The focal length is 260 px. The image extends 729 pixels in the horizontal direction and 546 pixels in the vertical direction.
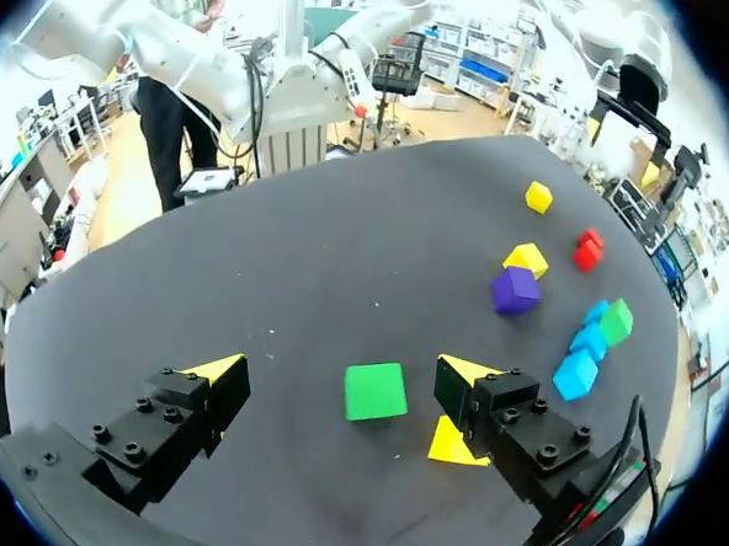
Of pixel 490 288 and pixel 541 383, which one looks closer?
pixel 541 383

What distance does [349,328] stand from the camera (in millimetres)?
179

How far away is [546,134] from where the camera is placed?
2.49 m

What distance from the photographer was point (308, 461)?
0.12m

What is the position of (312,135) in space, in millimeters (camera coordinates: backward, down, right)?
(-533, -317, -118)

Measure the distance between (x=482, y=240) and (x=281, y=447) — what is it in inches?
10.04

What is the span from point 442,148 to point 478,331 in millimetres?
299

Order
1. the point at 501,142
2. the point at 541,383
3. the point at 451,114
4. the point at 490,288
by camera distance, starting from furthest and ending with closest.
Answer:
1. the point at 451,114
2. the point at 501,142
3. the point at 490,288
4. the point at 541,383

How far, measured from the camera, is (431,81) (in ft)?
11.28

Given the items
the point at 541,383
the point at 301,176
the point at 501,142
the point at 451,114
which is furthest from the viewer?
the point at 451,114

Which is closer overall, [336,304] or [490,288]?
[336,304]

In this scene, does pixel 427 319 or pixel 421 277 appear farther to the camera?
pixel 421 277

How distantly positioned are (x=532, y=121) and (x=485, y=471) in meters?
3.35

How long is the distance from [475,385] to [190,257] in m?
0.23

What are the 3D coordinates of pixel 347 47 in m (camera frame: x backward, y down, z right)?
(-0.403, -0.488, -0.028)

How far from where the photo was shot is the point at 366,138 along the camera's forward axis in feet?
5.75

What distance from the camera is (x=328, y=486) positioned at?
11.5cm

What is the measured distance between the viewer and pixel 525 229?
280 millimetres

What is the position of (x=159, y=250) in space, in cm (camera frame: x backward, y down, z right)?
(-18.7, -2.1, -19.1)

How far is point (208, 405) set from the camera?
0.06 meters

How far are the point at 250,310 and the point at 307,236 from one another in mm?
82

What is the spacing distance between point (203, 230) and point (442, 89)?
374.3 centimetres

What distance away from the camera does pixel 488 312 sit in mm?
202
